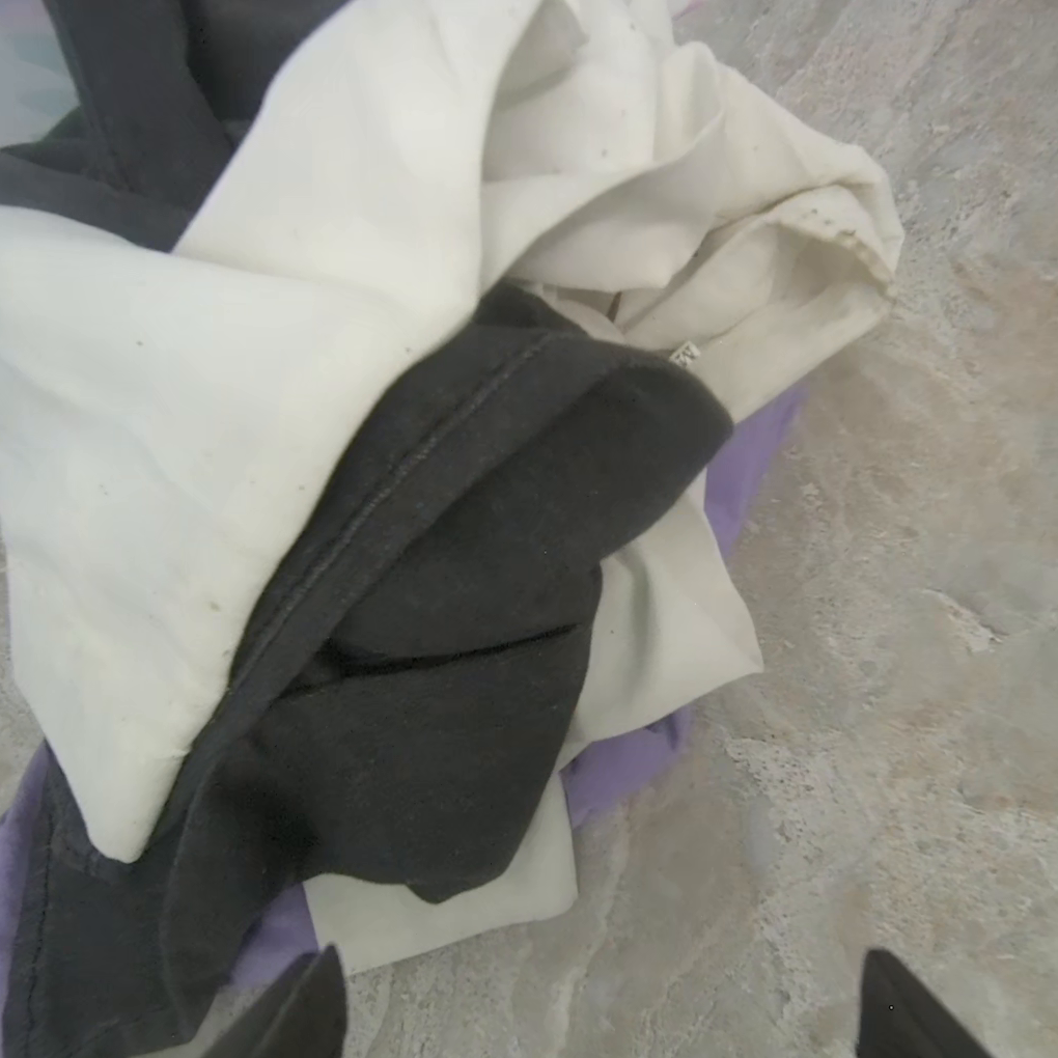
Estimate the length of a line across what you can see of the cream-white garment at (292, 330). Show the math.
Actual span ≈ 24.9 cm
Edge pixels: (4, 539), (688, 45)
Span in pixels = √((688 - 4)² + (539 - 45)²) = 844 px
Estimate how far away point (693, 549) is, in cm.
19.6
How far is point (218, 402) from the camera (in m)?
0.148
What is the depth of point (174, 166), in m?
0.176
